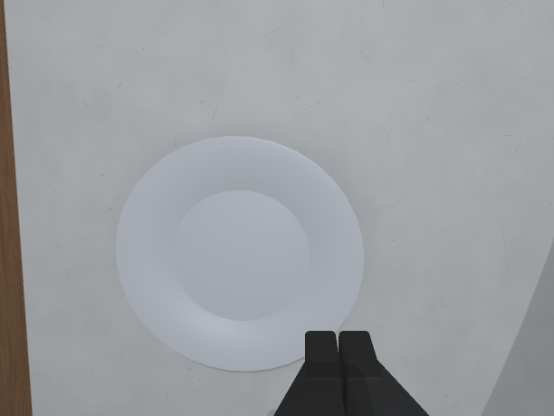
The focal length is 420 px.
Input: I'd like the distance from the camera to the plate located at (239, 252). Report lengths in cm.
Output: I'd say 37.8 cm.
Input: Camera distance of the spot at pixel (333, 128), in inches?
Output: Close to 13.8 in.
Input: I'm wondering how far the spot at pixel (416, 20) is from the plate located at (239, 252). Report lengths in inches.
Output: Straight line: 9.5 in.
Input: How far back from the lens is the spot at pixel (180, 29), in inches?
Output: Its depth is about 13.4 in.
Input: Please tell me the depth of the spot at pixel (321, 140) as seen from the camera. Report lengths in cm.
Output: Roughly 35.4 cm.
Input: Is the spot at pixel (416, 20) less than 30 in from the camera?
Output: Yes
